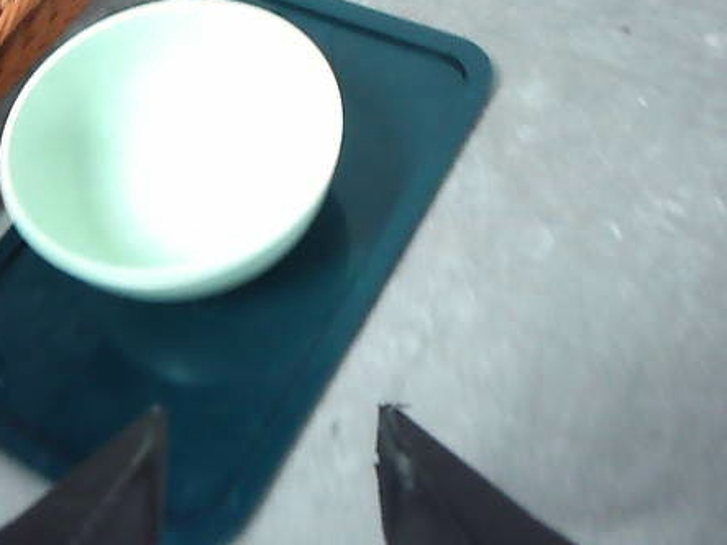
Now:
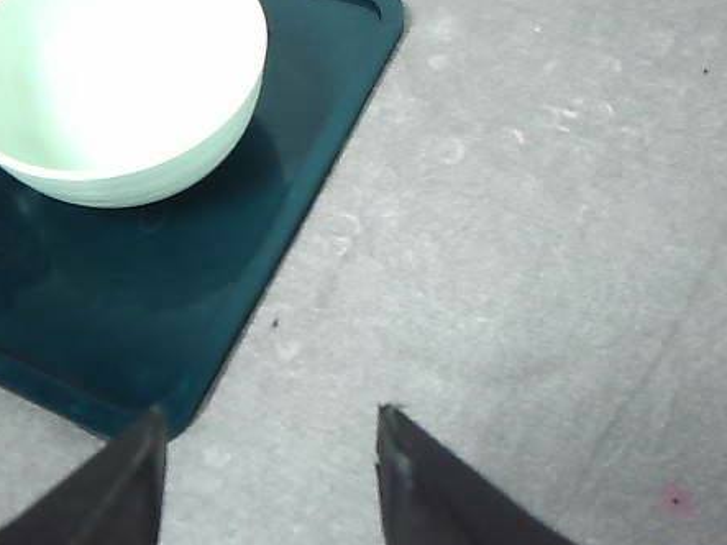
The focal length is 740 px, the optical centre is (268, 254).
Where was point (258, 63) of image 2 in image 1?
[333, 153]
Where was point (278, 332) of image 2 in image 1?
[338, 441]
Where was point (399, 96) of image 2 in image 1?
[482, 172]
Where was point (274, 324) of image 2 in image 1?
[335, 432]
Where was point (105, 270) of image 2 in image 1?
[156, 356]
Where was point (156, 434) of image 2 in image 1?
on the gripper
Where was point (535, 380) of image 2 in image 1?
[621, 527]
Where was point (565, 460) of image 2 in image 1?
out of view
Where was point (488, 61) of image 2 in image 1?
[584, 136]
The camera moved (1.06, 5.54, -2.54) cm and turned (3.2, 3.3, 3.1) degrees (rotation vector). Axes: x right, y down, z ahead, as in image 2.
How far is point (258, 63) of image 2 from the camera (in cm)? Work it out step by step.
Match in image 1: (333, 153)
Lens distortion: small
With the camera's turn undone = (333, 153) rotated by (-3.2, -3.3, -3.1) degrees = (286, 193)
Parallax in y = 193 - 63 = 130 px
Pixels from centre = 193 - 254 = -61 px
Depth = (focal length × move down - pixels from centre × move ahead) / parallax = (740 × 5.54 - (-61) × (-2.54)) / 130 = (4099.6 - 154.94) / 130 = 3944.66 / 130 = 30.3 cm
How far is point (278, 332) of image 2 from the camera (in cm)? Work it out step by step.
Match in image 1: (338, 441)
Lens distortion: small
With the camera's turn undone = (338, 441) rotated by (-3.2, -3.3, -3.1) degrees = (307, 482)
Parallax in y = 482 - 332 = 150 px
Pixels from centre = 482 - 254 = 228 px
Depth = (focal length × move down - pixels from centre × move ahead) / parallax = (740 × 5.54 - 228 × (-2.54)) / 150 = (4099.6 - (-579.12)) / 150 = 4678.72 / 150 = 31.2 cm
